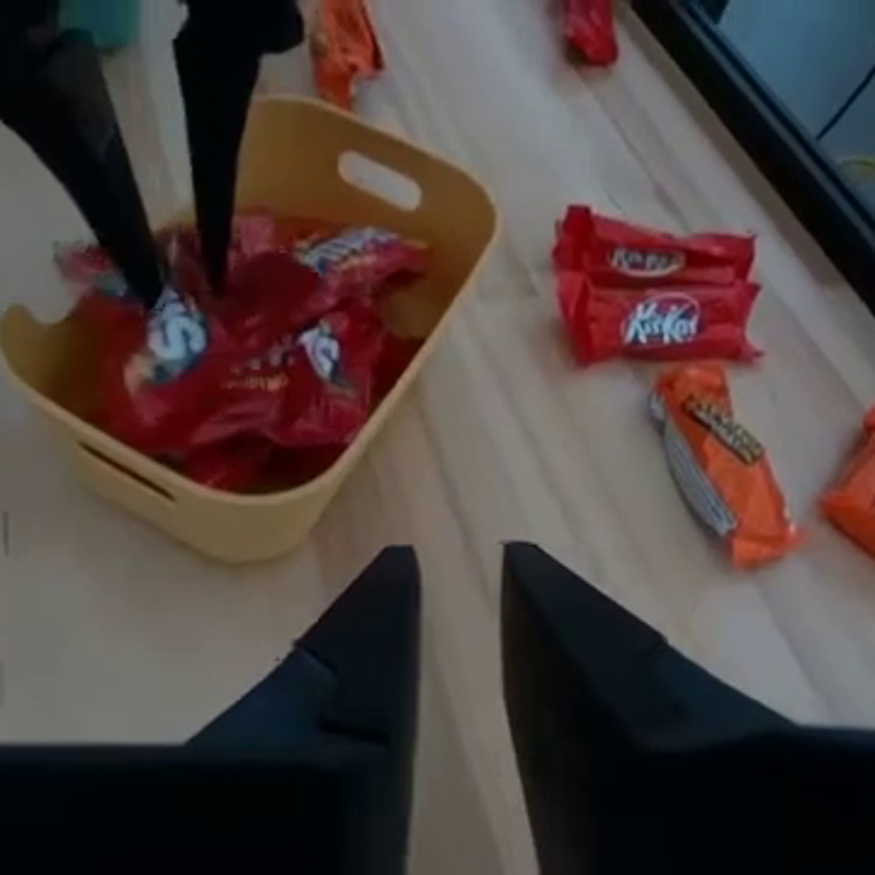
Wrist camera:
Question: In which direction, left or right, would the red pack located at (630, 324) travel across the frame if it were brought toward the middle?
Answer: left

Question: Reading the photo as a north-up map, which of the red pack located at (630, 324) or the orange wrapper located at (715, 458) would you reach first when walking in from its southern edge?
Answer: the orange wrapper

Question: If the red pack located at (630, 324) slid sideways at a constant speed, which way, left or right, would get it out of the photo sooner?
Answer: right

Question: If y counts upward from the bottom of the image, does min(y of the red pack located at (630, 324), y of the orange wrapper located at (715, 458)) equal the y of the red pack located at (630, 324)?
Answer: no

